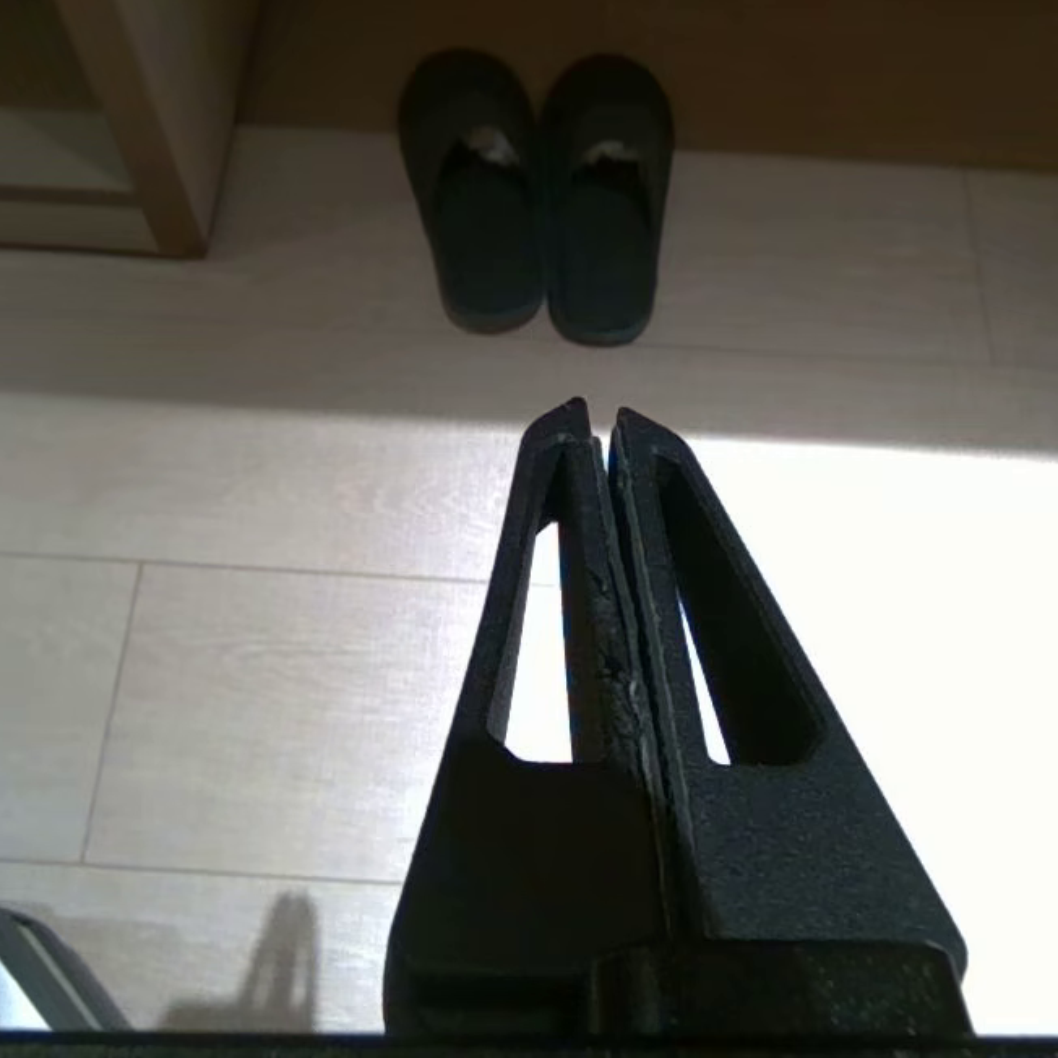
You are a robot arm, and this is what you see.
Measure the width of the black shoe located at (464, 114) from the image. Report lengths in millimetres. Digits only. 92
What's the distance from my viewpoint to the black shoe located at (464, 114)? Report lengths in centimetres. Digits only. 82.2
